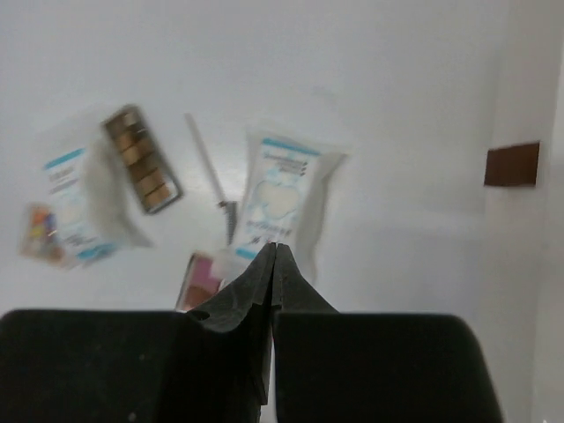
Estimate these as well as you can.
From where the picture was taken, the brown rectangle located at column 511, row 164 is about seventeen centimetres away.
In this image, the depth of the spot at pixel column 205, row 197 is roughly forty-one centimetres.
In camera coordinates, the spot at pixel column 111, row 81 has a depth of forty-three centimetres.
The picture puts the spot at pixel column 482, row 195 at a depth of thirty-five centimetres.
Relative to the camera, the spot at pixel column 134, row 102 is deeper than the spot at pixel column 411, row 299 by six centimetres.
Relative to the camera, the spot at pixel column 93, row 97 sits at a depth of forty-four centimetres.
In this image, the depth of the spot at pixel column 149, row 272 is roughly forty-three centimetres.
